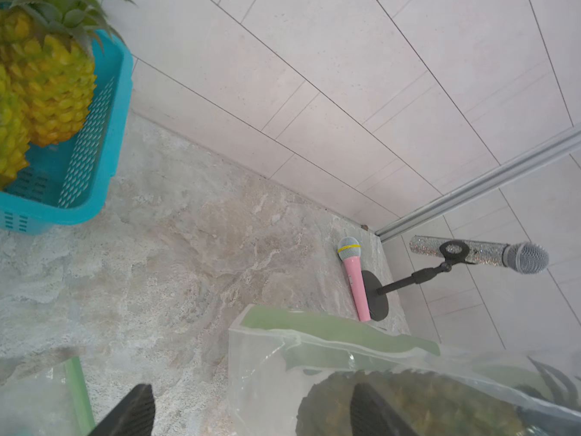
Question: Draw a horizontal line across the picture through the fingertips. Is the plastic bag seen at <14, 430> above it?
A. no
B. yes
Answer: A

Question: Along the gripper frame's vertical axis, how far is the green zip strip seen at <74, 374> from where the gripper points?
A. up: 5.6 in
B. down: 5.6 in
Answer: B

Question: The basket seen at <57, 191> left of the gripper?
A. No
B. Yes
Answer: B

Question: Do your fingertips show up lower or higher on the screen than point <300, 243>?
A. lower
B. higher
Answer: A

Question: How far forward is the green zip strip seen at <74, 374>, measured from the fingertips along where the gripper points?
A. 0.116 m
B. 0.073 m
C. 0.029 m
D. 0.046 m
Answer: A

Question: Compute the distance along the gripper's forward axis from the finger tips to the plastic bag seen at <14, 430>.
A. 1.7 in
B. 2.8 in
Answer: B

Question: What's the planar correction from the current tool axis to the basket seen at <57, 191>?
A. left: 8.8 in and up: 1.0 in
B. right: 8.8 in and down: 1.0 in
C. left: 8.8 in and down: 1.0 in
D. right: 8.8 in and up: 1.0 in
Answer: C

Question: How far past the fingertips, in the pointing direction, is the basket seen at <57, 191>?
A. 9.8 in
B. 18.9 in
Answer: A

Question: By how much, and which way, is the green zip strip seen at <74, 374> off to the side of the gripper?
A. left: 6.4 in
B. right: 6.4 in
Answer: A

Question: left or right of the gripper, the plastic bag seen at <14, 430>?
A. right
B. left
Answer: B

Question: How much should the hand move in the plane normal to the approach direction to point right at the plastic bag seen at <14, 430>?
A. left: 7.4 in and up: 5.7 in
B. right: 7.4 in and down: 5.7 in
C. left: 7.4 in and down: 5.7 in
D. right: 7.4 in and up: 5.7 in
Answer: C

